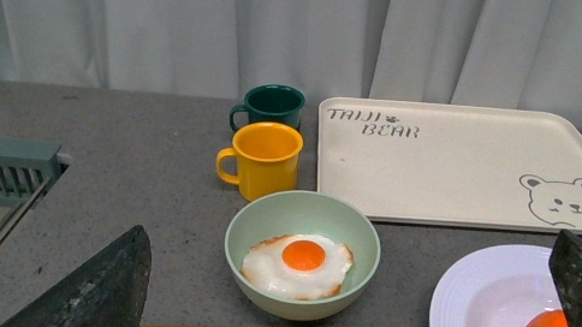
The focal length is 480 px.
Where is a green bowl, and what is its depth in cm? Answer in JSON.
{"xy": [287, 212], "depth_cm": 46.7}
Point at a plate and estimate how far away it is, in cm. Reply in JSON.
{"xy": [493, 290], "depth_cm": 42.3}
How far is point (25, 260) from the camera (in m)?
0.454
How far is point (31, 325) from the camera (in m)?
0.069
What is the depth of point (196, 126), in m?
0.677
